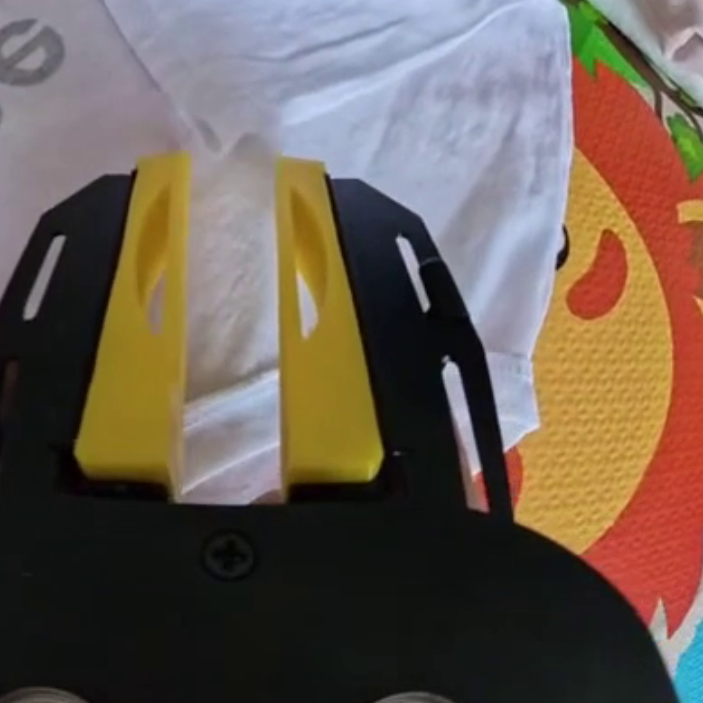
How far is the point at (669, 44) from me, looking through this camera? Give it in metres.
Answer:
~0.360 m
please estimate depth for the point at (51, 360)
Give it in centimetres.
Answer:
~6.8 cm
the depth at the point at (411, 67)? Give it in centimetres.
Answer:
~31.6 cm
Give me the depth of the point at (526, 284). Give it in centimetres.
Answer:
~32.0 cm
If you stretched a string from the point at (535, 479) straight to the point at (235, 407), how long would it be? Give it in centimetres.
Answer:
~19.4 cm
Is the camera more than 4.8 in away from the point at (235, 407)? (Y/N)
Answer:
Y
